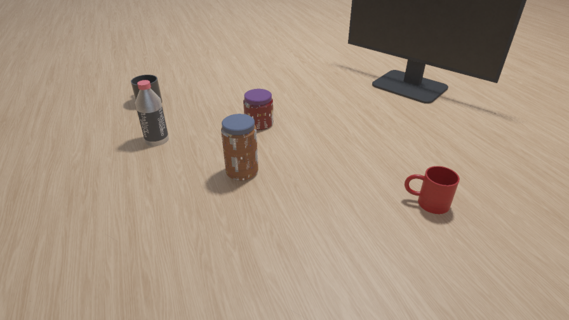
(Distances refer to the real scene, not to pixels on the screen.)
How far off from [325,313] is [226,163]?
16.43 inches

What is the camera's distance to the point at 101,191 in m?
0.891

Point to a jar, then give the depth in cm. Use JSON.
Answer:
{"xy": [240, 146], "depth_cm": 85.8}

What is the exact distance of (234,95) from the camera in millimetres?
1284

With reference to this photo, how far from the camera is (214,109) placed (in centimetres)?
120.7

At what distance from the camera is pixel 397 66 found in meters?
1.482

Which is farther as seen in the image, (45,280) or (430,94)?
(430,94)

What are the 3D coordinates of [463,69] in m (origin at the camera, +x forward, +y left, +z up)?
(1.184, -0.553, 0.279)

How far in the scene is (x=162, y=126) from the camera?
102.3cm

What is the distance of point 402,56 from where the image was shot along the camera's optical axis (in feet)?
4.258

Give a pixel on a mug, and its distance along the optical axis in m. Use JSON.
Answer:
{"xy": [434, 192], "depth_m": 0.801}

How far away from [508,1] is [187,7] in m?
1.677

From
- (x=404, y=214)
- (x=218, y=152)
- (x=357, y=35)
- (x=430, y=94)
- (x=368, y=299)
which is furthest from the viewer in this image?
(x=357, y=35)

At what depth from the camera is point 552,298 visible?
66.1cm

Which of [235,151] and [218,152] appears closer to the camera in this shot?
[235,151]

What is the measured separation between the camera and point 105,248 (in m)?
0.753

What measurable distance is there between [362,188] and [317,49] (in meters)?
0.911

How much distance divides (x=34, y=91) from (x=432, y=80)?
1.376 meters

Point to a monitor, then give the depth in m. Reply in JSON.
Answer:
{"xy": [435, 39], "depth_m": 1.199}

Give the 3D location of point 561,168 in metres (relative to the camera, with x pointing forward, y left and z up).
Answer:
(0.958, -0.691, -0.021)
